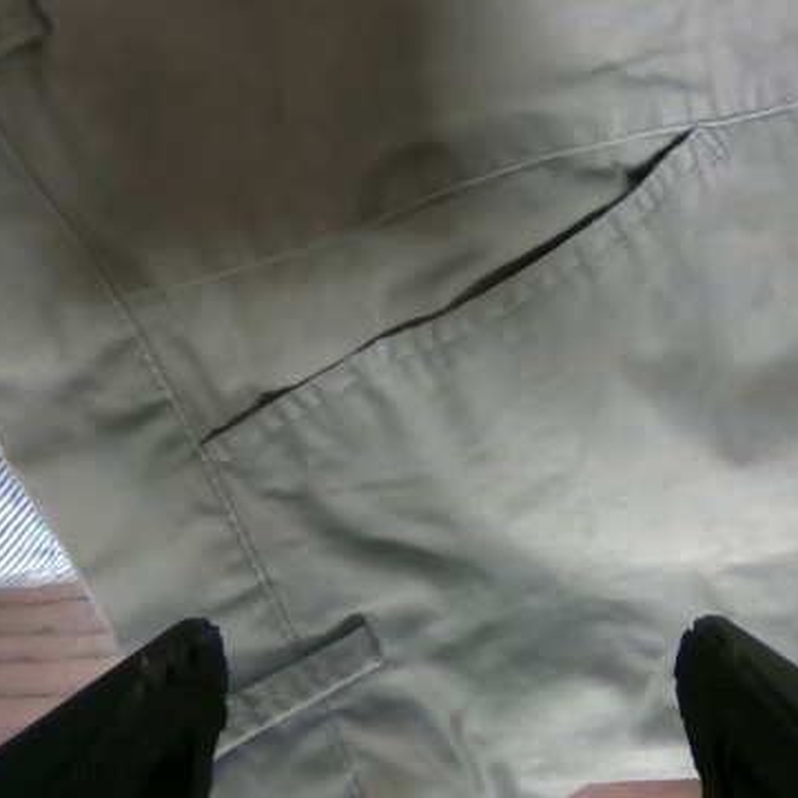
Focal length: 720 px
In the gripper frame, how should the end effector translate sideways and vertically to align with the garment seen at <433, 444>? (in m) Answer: left: 0.005m and down: 0.026m
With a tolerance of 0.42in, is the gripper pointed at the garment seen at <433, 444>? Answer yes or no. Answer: no
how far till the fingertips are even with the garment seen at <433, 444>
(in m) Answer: 0.103m
